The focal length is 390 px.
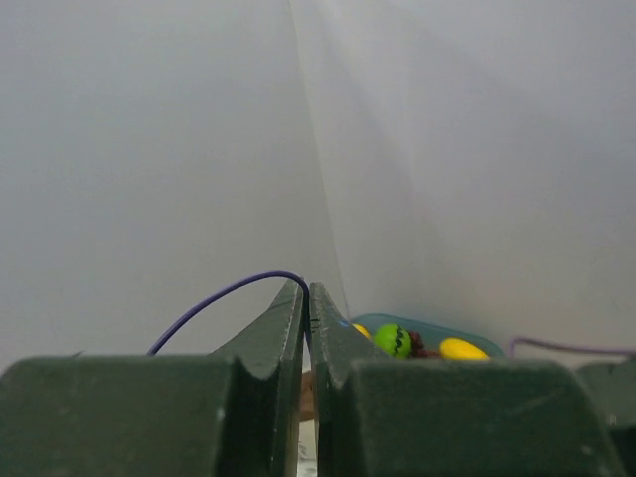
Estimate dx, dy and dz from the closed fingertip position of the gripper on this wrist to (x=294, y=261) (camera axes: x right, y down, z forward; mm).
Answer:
(-36, 29, 778)

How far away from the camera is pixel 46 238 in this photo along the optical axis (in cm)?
54.9

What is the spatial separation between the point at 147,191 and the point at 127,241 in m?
0.090

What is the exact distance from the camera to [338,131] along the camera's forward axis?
34.50 inches

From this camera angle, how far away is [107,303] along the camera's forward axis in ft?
2.027

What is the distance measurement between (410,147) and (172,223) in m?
0.480

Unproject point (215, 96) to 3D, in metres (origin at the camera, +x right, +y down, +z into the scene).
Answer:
(-0.178, -0.272, 0.726)

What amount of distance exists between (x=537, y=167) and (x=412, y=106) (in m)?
0.247

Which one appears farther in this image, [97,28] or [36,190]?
[97,28]

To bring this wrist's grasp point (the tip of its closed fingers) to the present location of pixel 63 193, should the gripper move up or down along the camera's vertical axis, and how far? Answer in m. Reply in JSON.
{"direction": "up", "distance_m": 0.089}

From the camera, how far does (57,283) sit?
563mm

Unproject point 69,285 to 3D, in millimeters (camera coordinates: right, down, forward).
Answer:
(-360, 65, 576)

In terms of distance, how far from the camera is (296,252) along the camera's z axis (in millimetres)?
930

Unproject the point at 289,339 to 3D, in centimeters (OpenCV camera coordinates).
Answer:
(-0.5, 2.2, 8.8)

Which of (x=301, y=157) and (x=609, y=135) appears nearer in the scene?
(x=609, y=135)

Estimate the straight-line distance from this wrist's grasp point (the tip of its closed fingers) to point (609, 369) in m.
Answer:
0.280

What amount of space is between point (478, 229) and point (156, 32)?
2.212ft

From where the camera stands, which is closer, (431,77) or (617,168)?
(617,168)

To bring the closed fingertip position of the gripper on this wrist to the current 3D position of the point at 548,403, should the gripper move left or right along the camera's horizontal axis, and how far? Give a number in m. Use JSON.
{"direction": "right", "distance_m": 0.020}

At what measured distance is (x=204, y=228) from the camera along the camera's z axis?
737 millimetres

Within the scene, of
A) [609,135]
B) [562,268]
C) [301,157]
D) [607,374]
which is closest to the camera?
[607,374]

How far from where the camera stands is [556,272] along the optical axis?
0.695 meters

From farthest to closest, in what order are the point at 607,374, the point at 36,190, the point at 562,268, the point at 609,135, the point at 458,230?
the point at 458,230 > the point at 562,268 > the point at 609,135 > the point at 36,190 > the point at 607,374

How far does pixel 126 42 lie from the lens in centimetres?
60.4

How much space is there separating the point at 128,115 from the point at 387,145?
489 mm

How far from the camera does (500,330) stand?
0.815 m

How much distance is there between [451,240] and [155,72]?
2.091 feet
